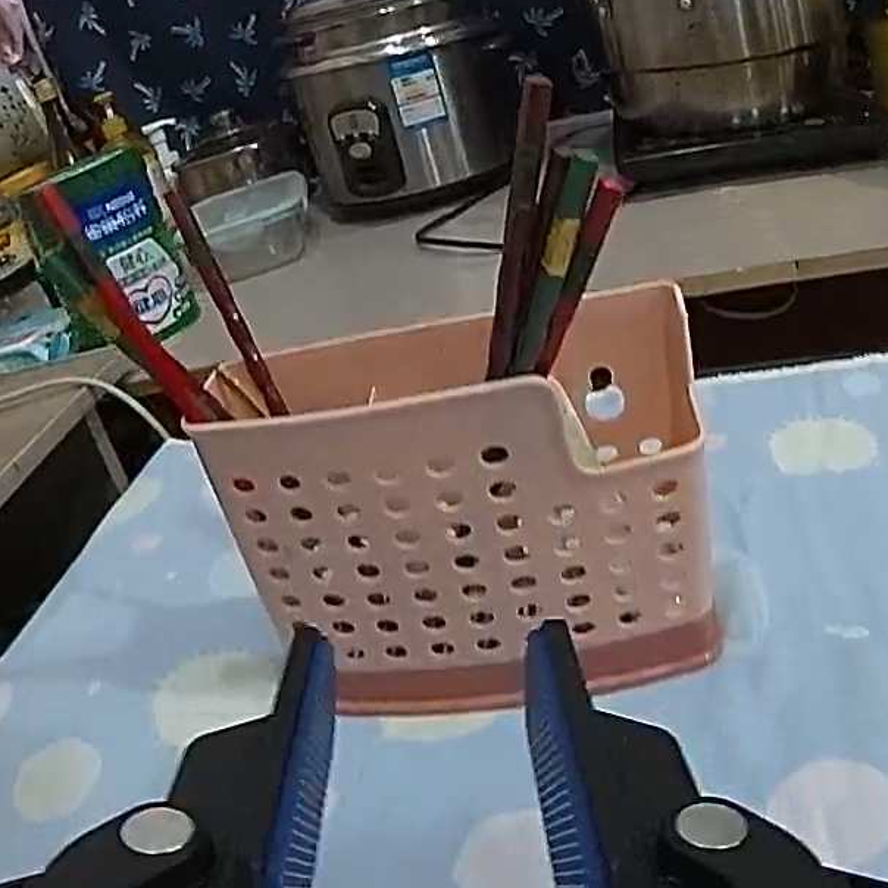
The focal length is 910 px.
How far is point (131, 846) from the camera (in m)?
0.07
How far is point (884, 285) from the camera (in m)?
0.72
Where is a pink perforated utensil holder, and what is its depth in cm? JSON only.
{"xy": [418, 513], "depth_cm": 32.5}
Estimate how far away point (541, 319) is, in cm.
28.4
